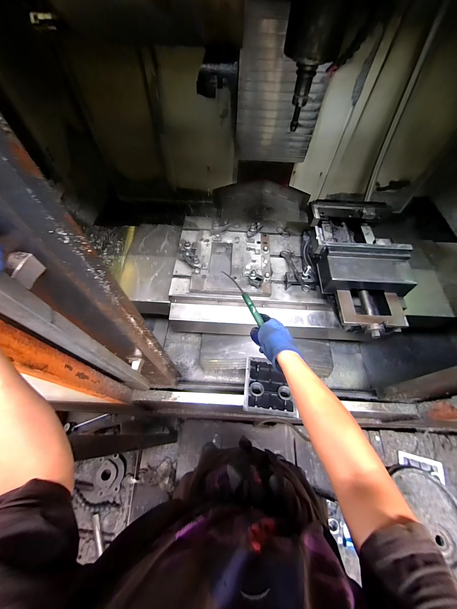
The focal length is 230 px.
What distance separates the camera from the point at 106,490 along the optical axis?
0.743 m

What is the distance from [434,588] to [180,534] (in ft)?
0.754

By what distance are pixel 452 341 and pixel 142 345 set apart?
1552 mm

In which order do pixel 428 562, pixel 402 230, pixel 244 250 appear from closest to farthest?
pixel 428 562 < pixel 244 250 < pixel 402 230

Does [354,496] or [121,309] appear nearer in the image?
[354,496]

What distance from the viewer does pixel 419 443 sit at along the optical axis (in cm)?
116.9

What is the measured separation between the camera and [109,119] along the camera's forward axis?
4.070 feet

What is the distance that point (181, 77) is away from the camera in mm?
1100

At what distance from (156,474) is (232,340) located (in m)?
0.842

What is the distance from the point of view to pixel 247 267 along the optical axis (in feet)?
3.156

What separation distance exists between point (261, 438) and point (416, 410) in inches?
27.35

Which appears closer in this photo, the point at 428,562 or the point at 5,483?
the point at 428,562

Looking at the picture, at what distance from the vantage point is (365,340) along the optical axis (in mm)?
1230

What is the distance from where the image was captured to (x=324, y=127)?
1284mm

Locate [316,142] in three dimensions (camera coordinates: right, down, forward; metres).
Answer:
(0.524, -0.961, 1.351)

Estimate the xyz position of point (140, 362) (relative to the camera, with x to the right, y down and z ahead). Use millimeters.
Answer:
(-228, 152, 592)

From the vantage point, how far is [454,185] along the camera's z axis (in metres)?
1.385

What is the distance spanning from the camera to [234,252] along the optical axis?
100.4 centimetres

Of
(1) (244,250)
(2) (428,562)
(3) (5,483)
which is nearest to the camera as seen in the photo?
(2) (428,562)

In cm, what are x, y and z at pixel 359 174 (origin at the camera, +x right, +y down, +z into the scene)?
(82.3, -82.0, 143.0)

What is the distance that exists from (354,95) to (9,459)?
1736mm

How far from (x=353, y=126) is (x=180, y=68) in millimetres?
929

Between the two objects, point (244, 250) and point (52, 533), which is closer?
point (52, 533)
